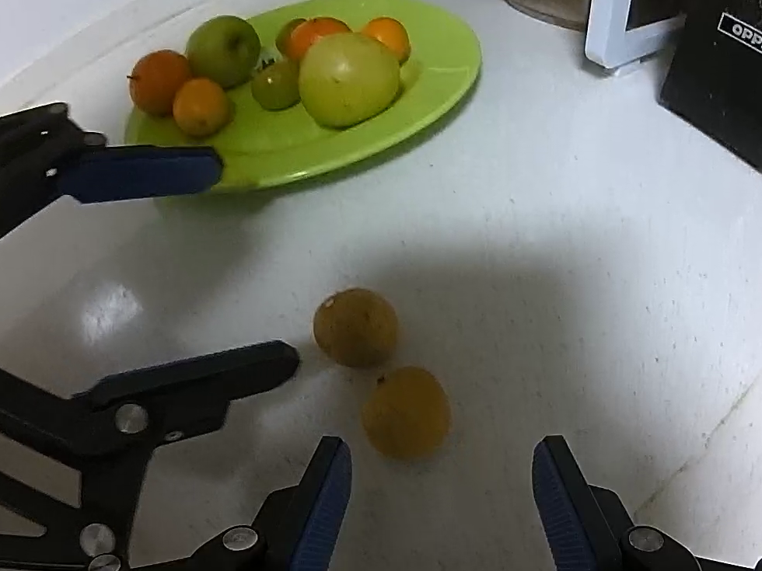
Width across the yellow fruit at (406, 416), please. Answer in a sentence.
=> From the image, the width of the yellow fruit at (406, 416) is estimated at 0.026 m.
For this image, determine the depth of the yellow fruit at (406, 416). Answer in a sentence.
=> From where the picture was taken, the yellow fruit at (406, 416) is about 0.135 m away.
Is the large pale green fruit at (350, 76) farther from the camera than the green apple at (225, 48), or is it the other way around? Answer in a sentence.
=> Of the large pale green fruit at (350, 76) and the green apple at (225, 48), the one farther from the camera is the green apple.
